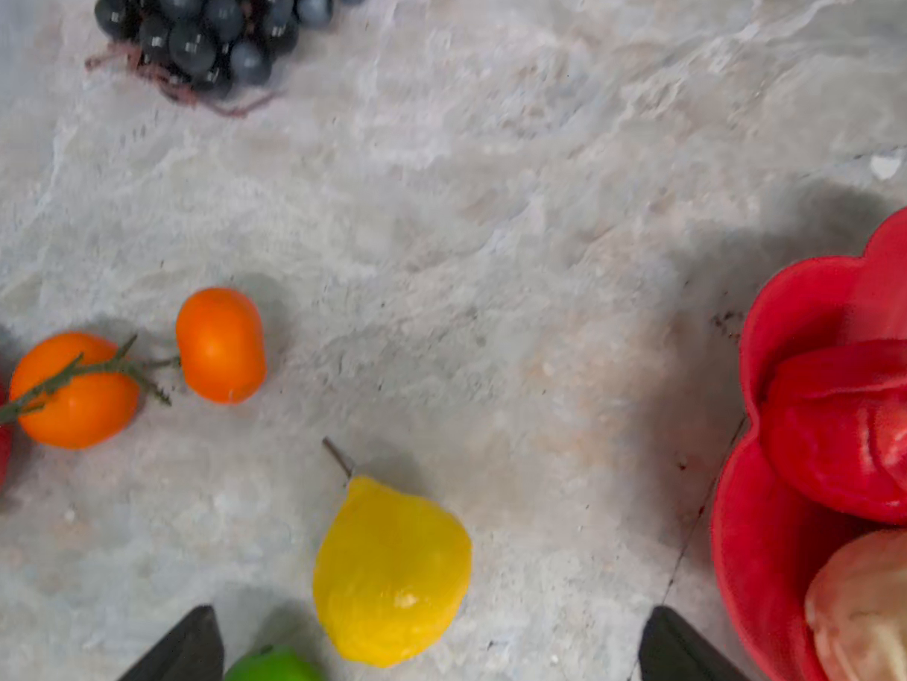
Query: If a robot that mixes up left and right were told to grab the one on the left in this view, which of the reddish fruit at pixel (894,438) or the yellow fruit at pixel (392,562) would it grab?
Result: The reddish fruit.
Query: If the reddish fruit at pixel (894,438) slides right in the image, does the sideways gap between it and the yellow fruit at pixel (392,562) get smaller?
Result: No.
